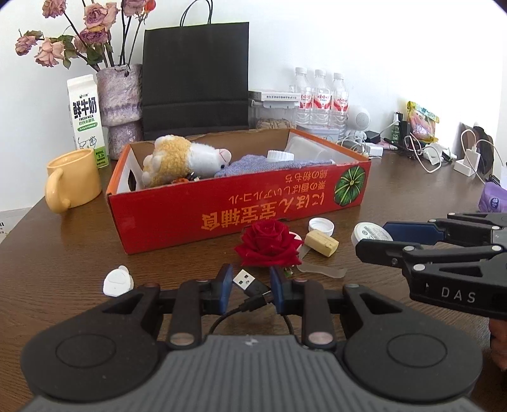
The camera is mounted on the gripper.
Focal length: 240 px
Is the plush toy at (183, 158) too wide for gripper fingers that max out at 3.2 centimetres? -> yes
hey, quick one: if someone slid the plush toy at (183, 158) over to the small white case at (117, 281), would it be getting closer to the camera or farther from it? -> closer
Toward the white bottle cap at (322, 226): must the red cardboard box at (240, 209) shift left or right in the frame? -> right
